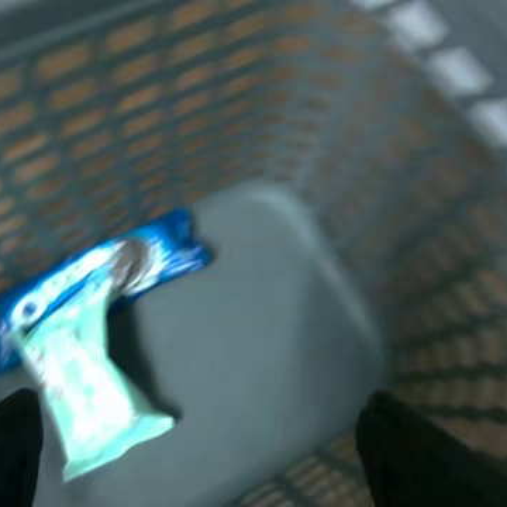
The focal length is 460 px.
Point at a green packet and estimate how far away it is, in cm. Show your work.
Position in the image: (106, 417)
Edges: (58, 310), (121, 455)
Size in pixels = sqrt((121 - 58)^2 + (455 - 310)^2) = 158 px
Actual size: about 12.1 cm
Distance = focal length * actual size / size in pixels = 460 * 12.1 / 158 = 35.2 cm
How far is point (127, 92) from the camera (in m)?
0.26
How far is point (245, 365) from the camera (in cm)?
37.8
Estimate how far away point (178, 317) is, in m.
0.39
